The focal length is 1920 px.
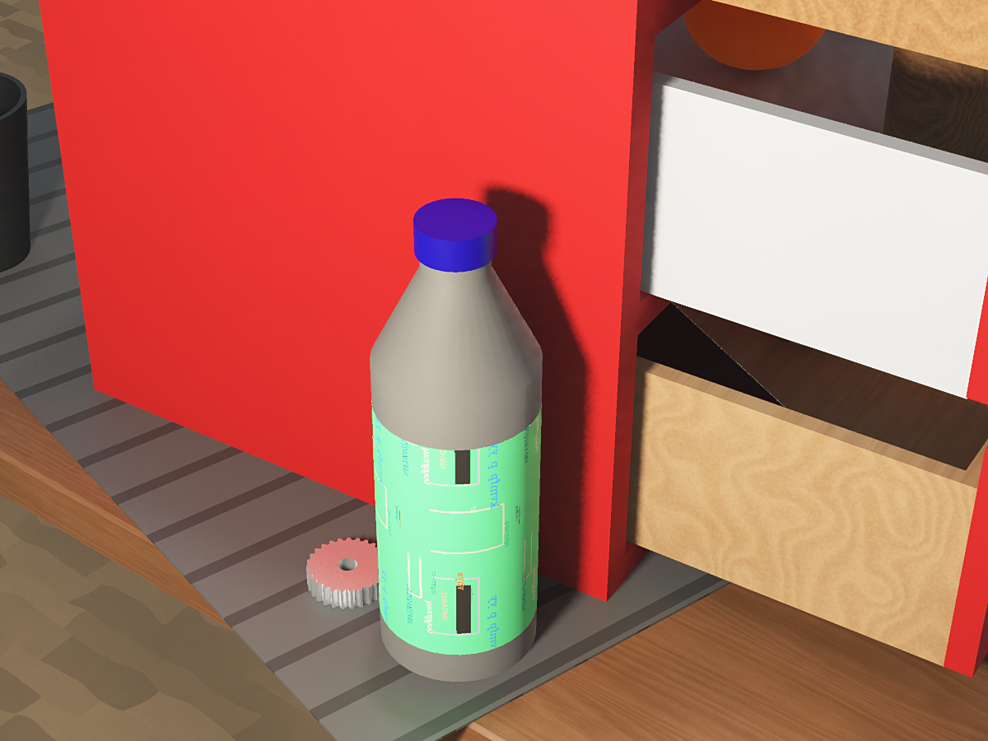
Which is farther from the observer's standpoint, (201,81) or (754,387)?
(754,387)

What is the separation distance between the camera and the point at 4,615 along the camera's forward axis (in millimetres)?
2154

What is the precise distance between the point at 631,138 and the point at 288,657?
0.851 feet

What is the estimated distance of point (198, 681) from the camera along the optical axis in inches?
81.51

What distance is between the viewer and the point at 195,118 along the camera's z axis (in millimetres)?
802

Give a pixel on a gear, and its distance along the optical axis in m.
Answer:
(344,573), 0.812 m

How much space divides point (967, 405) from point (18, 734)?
1.368m

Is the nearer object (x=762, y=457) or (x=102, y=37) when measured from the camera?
(x=762, y=457)

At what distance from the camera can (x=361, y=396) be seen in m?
0.832

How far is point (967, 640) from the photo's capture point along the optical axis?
2.444 ft

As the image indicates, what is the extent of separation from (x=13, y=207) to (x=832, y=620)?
0.487 m

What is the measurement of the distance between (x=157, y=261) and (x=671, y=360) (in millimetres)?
245

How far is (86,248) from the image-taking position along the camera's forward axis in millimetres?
885

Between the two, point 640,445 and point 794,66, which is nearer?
point 640,445

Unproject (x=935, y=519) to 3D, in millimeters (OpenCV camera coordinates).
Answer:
(167, 57, 727)

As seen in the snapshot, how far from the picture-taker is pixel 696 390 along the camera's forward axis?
759 mm

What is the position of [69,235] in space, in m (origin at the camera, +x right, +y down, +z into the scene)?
(-0.233, -0.074, 1.054)

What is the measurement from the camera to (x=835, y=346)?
0.712m
